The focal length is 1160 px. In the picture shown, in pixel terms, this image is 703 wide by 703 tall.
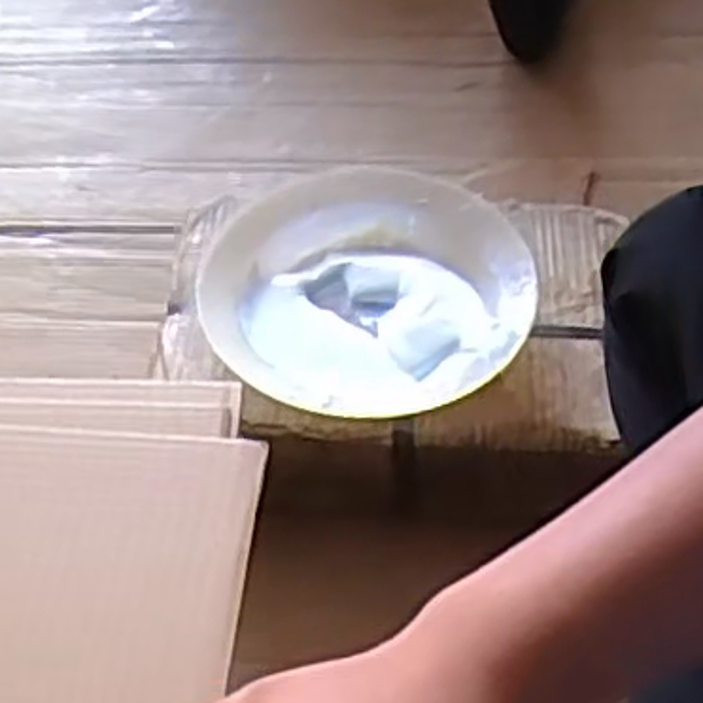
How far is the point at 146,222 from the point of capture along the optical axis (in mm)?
945

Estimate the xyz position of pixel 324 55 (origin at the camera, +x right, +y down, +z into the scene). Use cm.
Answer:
(-2.6, -27.4, 106.1)

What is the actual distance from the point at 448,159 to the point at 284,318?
283 millimetres

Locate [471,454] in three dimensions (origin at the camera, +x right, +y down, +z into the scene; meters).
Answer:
(0.072, 0.061, 0.715)

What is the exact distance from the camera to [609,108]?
3.331 ft

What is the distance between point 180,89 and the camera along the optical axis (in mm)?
1044

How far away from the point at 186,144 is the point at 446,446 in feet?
1.405

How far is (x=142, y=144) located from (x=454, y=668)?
2.414ft

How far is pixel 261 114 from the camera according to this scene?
102.0 centimetres

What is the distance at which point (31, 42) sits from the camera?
1.099 meters

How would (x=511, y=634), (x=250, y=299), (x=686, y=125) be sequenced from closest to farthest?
(x=511, y=634) < (x=250, y=299) < (x=686, y=125)

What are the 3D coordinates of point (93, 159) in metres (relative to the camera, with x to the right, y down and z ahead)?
(-0.224, -0.167, 0.995)

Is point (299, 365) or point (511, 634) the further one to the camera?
point (299, 365)

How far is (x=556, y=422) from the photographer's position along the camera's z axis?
723 mm

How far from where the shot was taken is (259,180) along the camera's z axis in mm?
975

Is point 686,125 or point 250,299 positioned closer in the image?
point 250,299

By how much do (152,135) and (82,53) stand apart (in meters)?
0.138

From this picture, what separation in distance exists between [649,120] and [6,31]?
2.015ft

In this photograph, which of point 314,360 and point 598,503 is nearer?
point 598,503

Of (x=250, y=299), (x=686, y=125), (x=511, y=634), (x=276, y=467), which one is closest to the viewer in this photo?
(x=511, y=634)

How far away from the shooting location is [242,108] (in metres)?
1.027

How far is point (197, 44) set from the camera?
108.6 cm

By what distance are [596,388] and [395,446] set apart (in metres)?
0.135
